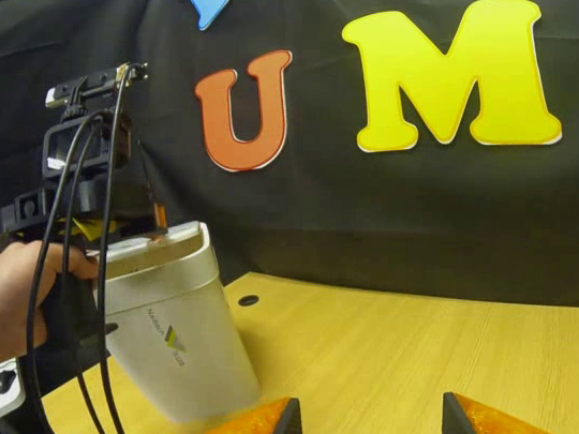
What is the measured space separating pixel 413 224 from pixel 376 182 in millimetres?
113

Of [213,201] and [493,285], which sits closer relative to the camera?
[493,285]

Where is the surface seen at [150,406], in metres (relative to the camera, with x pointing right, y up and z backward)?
(-0.275, -0.363, -0.492)

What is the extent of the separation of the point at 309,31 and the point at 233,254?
26.16 inches

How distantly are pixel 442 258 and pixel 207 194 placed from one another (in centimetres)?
62.9

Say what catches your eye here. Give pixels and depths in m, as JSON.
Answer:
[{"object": "wooden table", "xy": [436, 356], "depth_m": 0.474}, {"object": "garbage bin", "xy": [173, 323], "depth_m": 0.381}]

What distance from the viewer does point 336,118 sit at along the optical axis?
2.078ft

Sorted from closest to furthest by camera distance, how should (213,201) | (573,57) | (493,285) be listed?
(573,57)
(493,285)
(213,201)

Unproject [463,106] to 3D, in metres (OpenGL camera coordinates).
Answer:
(0.269, 0.213, -0.481)

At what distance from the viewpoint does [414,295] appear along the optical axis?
673mm

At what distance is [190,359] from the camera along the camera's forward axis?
40.4cm

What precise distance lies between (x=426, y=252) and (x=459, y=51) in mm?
426

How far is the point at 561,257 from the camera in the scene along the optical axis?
0.46 m

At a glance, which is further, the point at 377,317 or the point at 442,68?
the point at 377,317

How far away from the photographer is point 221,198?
2.935ft

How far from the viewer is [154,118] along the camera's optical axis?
39.67 inches

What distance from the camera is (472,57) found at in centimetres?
44.6

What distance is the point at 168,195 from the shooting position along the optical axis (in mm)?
1051
